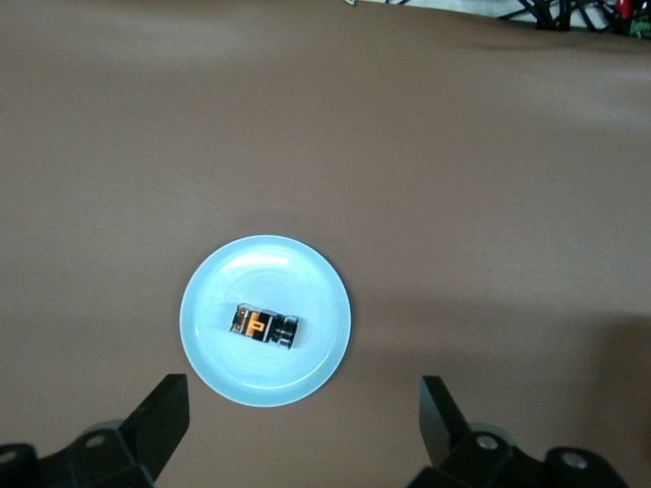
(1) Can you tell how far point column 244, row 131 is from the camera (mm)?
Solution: about 458 mm
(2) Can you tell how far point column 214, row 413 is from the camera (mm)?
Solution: about 441 mm
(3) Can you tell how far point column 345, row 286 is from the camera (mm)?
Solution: about 449 mm
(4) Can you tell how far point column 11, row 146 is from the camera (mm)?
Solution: about 457 mm
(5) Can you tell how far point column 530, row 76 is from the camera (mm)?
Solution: about 463 mm
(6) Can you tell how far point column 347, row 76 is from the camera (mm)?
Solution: about 462 mm
